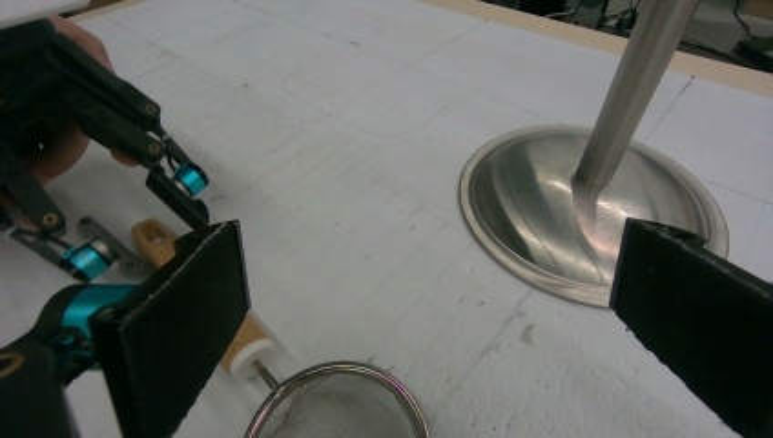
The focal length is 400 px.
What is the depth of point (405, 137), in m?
0.29
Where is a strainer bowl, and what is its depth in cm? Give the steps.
Pixel: (338, 402)
Opposite edges: (267, 399), (414, 399)
Span in the image = 414 - 267 = 147 px
Physical span ≈ 6.2 cm
Depth = focal length × physical span / span in the image = 400 × 6.2 / 147 = 16.9 cm
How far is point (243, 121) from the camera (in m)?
0.32
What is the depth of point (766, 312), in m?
0.06
